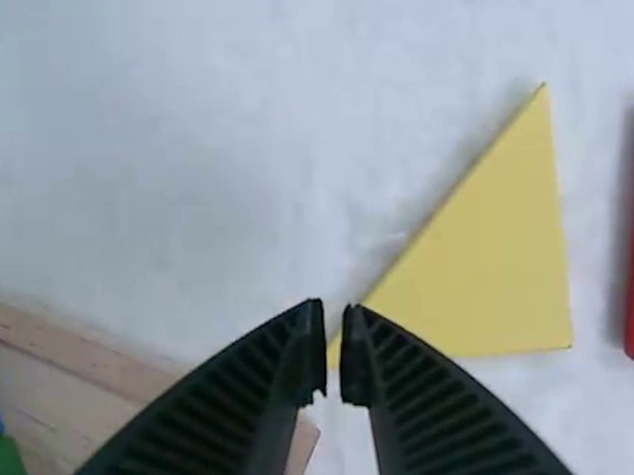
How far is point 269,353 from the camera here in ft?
0.373

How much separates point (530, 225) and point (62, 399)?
14.6 cm

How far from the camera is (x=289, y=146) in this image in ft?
0.622

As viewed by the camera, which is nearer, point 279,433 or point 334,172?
point 279,433

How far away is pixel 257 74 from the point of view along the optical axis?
190mm

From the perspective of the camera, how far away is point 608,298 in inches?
6.94

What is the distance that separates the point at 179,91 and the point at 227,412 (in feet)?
0.396

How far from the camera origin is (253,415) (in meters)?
0.099

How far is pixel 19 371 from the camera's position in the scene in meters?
0.205

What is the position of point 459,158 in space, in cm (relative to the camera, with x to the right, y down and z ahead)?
(4.0, -2.2, 18.1)

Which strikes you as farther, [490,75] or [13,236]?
[13,236]

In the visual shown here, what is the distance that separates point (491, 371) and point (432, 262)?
0.117 feet

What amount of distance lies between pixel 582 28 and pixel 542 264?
2.55 inches

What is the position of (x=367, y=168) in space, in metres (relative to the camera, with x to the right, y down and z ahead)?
(0.014, -0.020, 0.186)

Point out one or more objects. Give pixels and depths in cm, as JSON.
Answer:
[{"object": "yellow triangle", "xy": [488, 263], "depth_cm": 17.6}]

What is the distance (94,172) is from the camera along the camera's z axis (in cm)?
20.1

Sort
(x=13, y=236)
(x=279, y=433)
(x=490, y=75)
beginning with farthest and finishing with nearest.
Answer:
(x=13, y=236), (x=490, y=75), (x=279, y=433)

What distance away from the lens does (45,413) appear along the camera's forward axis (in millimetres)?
205
